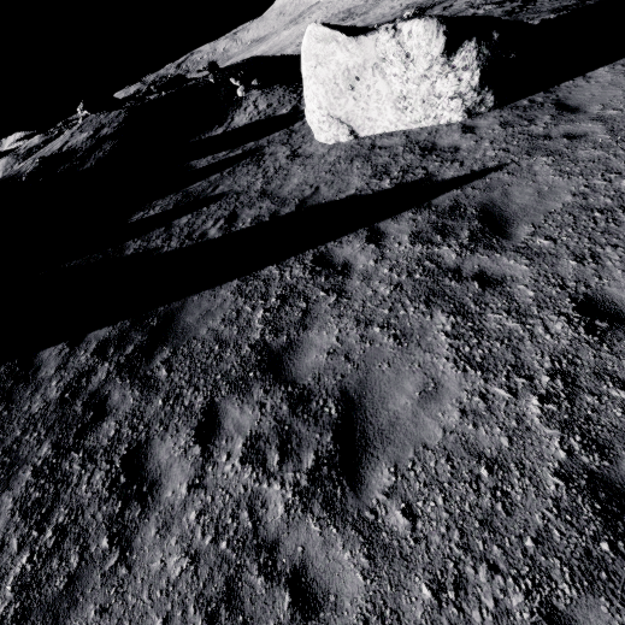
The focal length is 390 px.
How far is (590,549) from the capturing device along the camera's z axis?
2.71 meters

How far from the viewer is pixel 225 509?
13.4ft

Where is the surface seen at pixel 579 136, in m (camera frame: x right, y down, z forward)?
(4.87, -3.19, 6.72)

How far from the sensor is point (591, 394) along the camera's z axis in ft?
11.4

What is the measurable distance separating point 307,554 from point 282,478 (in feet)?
2.65

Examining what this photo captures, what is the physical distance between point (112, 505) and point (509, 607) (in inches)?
168

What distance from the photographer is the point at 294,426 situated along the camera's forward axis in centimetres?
450

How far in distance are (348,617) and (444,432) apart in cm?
177

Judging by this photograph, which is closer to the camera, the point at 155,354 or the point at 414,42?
the point at 155,354

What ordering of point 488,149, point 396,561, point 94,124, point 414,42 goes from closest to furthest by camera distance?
point 396,561 → point 488,149 → point 414,42 → point 94,124

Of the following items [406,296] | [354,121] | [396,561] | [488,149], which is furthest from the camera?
[354,121]

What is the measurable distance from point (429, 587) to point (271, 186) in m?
9.28

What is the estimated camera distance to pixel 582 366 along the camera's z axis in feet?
12.2

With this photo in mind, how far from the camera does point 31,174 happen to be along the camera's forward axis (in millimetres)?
18406

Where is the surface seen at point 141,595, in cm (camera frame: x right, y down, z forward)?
(-163, 273, 379)

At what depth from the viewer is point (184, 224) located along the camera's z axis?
10.1 meters

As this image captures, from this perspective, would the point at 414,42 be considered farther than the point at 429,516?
Yes

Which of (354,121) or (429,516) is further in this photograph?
(354,121)

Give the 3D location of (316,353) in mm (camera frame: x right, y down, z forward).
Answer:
(69, 557, 5226)

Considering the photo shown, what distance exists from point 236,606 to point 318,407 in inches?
79.0

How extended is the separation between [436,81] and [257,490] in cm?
902

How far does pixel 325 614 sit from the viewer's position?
309cm

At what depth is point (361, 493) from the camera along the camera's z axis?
3662mm
